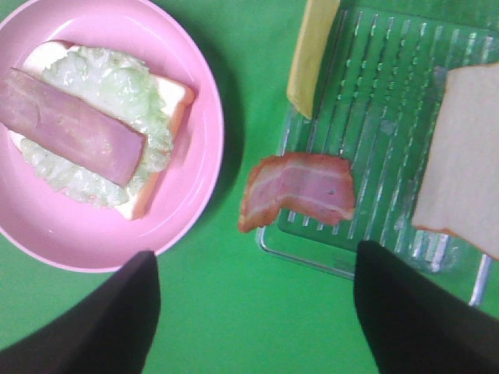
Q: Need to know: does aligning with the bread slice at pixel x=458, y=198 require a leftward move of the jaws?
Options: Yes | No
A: No
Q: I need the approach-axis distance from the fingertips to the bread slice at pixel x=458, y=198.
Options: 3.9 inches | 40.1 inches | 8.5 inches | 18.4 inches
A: 3.9 inches
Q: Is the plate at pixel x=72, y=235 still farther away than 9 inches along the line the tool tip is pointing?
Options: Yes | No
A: No
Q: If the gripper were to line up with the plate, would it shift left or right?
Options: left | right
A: left
